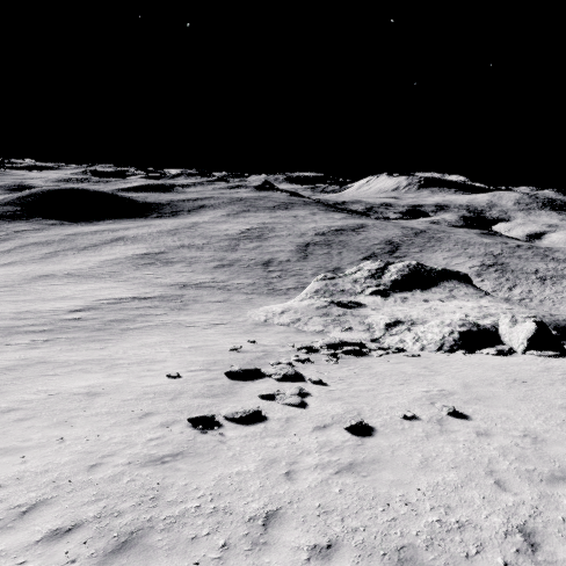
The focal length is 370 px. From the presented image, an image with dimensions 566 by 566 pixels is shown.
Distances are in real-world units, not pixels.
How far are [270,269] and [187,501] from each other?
52898 mm

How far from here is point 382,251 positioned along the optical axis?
243 ft

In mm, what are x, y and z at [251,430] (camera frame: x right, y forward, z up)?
(-811, 9679, -3858)

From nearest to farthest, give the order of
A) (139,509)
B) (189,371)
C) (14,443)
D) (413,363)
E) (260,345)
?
(139,509) < (14,443) < (189,371) < (413,363) < (260,345)

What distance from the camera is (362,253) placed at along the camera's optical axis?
72.2 meters

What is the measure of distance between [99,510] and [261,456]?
3.23m

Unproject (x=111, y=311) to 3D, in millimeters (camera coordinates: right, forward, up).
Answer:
(-13915, 30888, -2392)

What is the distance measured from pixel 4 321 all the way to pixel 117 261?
39089 mm

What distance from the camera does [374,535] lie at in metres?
5.85

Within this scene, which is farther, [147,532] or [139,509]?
[139,509]

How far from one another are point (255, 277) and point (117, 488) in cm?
4687

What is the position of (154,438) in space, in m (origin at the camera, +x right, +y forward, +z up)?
(-3.14, 9.28, -3.86)

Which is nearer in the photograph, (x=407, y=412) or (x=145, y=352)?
(x=407, y=412)

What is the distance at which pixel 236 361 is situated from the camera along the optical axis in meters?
17.6

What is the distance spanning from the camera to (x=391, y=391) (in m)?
12.6

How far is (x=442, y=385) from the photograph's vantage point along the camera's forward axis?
43.5 feet

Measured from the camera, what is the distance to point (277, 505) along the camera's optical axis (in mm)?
6590

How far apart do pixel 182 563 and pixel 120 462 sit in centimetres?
349

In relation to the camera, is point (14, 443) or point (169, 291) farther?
point (169, 291)

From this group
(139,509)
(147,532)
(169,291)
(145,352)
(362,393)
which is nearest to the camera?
(147,532)

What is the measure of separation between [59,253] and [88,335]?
60699mm

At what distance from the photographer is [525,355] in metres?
19.3

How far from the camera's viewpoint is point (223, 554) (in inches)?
217
